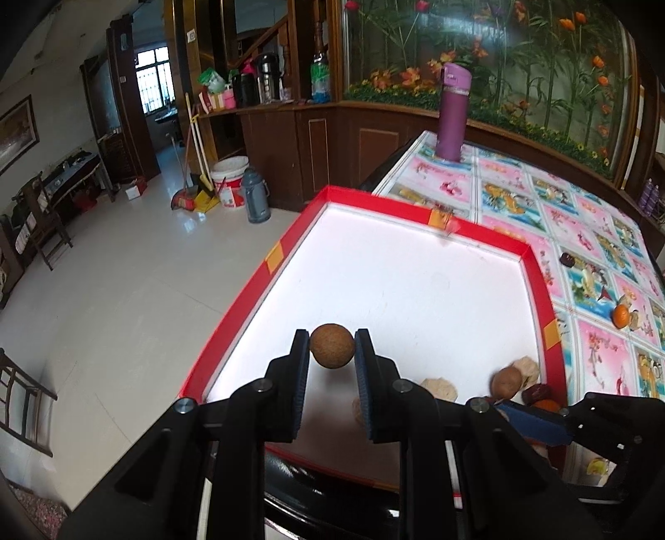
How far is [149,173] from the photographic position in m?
2.571

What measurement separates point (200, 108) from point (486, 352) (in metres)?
2.033

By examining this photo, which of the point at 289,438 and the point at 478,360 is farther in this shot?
the point at 478,360

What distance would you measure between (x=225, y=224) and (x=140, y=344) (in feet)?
3.259

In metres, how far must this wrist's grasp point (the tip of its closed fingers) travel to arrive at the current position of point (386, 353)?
0.065

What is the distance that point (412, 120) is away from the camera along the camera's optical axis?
3.608 feet

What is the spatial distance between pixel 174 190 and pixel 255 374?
273.1 cm

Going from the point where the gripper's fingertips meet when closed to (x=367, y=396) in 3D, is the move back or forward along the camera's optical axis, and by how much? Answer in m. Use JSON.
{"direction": "back", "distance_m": 0.054}

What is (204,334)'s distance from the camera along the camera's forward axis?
1.040m

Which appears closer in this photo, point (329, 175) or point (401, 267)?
point (401, 267)

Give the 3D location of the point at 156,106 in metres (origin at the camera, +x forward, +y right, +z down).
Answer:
(3.337, -3.425, -3.305)

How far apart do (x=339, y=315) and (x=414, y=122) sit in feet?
4.239

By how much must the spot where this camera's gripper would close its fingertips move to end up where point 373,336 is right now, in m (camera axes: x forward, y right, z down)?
(0.054, 0.033, 0.012)

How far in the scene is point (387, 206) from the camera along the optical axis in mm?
279

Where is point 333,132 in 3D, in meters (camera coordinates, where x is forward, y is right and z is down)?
(1.331, 0.020, -0.825)

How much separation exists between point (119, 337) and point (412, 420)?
151.1 centimetres

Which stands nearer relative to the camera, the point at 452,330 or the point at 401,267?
the point at 452,330

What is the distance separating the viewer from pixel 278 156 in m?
1.435

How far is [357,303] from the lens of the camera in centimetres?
20.6

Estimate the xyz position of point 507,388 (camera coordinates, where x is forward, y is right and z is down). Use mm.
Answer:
(132, 123, 79)

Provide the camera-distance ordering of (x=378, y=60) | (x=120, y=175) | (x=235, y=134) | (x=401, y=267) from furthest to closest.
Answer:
(x=120, y=175), (x=235, y=134), (x=378, y=60), (x=401, y=267)

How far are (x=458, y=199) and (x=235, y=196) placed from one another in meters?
1.645

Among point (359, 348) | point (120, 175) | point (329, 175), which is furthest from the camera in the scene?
point (120, 175)

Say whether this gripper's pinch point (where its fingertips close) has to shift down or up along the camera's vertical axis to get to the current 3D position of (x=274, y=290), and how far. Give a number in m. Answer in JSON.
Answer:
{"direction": "up", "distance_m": 0.021}

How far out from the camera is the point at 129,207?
2.082 meters

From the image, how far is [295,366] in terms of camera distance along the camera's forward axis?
0.090m

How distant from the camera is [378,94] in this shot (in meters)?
1.126
